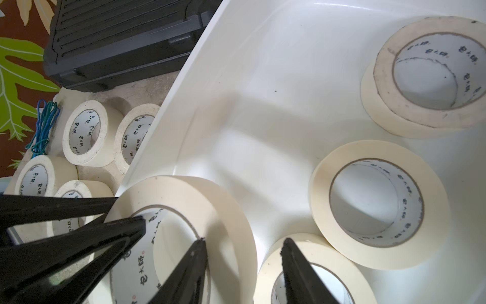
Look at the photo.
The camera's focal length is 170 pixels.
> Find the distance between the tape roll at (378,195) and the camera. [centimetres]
Around 19.8 centimeters.
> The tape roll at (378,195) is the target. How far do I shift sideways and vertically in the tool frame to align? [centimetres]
Right 15.8 centimeters, down 4.3 centimeters.
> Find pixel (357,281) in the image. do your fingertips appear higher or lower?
Higher.
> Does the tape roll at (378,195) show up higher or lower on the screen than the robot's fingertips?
Higher.
